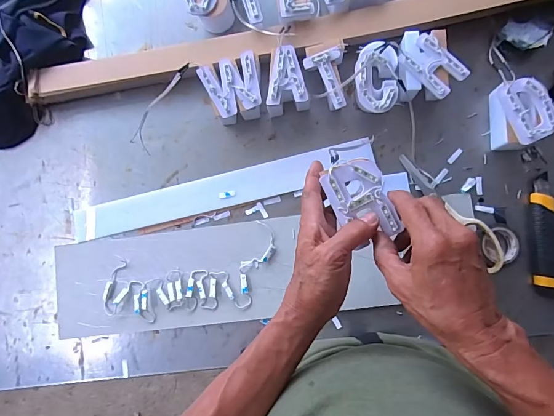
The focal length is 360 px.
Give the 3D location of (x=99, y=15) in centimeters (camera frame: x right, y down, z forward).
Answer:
(-29.1, -31.6, 58.8)

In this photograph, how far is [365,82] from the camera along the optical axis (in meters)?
0.484

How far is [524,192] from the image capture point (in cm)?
49.1

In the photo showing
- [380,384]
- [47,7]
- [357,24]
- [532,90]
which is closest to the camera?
[380,384]

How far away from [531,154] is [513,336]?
0.325 metres

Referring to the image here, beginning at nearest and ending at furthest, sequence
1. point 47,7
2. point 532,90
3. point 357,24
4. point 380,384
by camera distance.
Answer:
point 380,384, point 532,90, point 357,24, point 47,7

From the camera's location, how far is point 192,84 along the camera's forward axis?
0.542 m

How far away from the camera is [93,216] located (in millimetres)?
547

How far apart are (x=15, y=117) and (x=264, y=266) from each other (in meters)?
0.445

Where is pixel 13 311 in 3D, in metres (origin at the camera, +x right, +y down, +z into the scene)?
(-0.395, 0.154, 0.537)

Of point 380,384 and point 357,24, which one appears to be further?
point 357,24

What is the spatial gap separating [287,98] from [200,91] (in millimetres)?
140

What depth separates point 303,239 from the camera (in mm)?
350

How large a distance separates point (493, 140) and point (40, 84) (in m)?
0.667

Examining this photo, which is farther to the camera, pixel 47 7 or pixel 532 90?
pixel 47 7

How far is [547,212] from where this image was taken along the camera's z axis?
0.470m

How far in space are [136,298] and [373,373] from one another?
13.76 inches

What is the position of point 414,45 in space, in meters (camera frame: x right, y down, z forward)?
(0.186, -0.221, 0.486)

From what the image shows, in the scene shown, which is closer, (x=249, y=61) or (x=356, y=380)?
(x=356, y=380)

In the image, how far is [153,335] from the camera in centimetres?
51.6

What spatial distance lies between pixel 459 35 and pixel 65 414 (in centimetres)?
158.0

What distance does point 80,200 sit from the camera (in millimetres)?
552

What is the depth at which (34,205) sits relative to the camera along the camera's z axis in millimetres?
557
